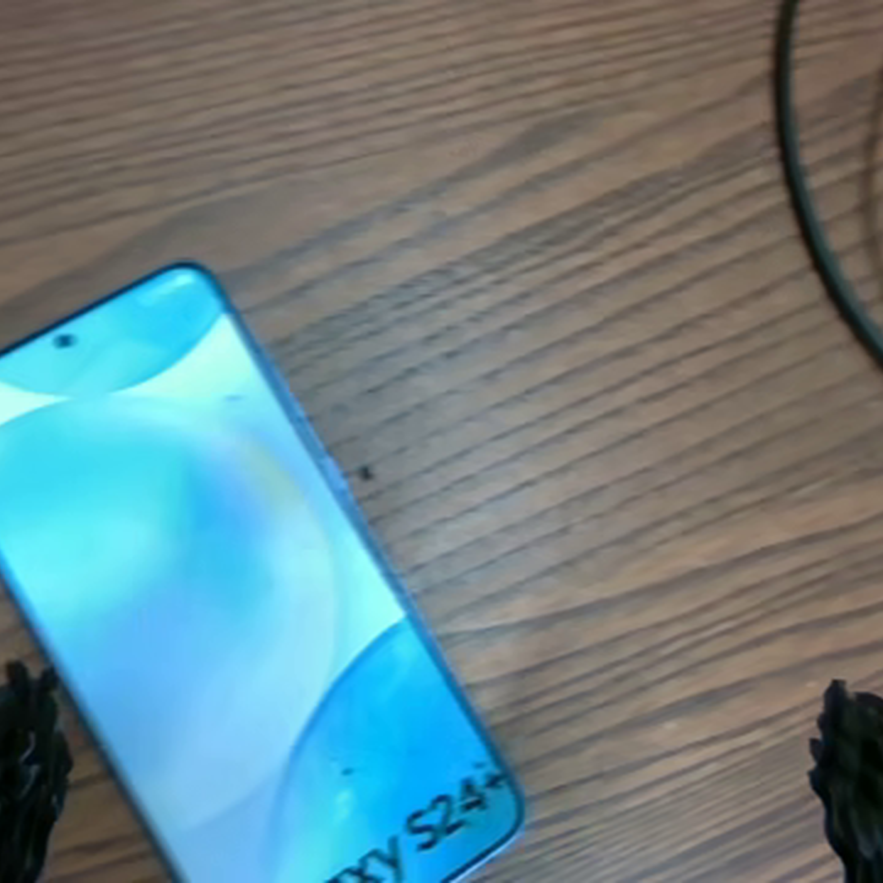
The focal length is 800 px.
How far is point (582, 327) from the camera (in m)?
0.21
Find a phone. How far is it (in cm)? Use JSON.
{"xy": [148, 489], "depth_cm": 18.2}
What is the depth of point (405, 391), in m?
0.20
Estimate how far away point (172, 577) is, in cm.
18.1
